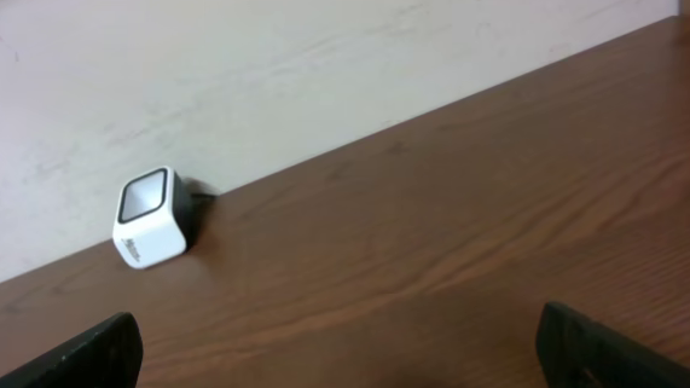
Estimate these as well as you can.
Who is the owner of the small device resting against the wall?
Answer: The photo cannot show that.
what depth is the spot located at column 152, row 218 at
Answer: 488mm
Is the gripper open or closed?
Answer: It is open.
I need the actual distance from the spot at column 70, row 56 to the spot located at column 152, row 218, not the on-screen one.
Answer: 250mm
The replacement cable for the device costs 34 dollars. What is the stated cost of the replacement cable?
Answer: 34 dollars.
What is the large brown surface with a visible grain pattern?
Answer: A wooden-looking tabletop.
